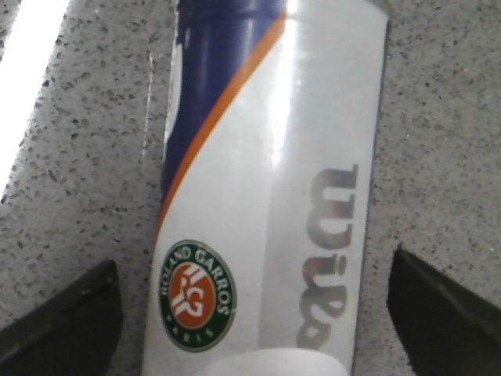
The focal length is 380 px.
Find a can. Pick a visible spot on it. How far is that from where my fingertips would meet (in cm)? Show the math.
Where the fingertips would meet: at (257, 284), depth ≈ 11.7 cm
Can: at (274, 97), depth ≈ 9.6 cm
Forward = object depth − fingertip depth = 9.6 − 11.7 = -2.1 cm
Right of the fingertips ≈ 0.4 cm
Down from the fingertips ≈ -5.2 cm
Distance = √(forward² + right² + down²) = √((-2.1)² + 0.4² + (-5.2)²) = 5.6 cm
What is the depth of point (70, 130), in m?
0.147
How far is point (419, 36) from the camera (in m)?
0.208
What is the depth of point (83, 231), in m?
0.150
